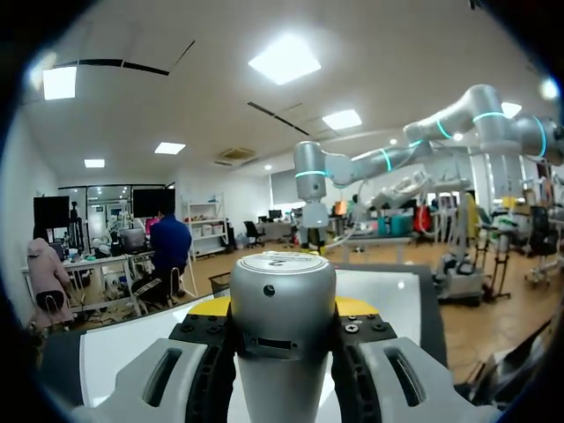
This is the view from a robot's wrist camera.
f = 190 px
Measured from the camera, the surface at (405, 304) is 36.8 centimeters away.
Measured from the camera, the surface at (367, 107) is 250.9 centimeters away.
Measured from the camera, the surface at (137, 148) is 275.7 centimeters away.
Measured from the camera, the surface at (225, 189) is 545.5 centimeters away.
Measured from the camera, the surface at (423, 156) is 54.5 centimeters away.
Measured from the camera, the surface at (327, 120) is 297.7 centimeters away.
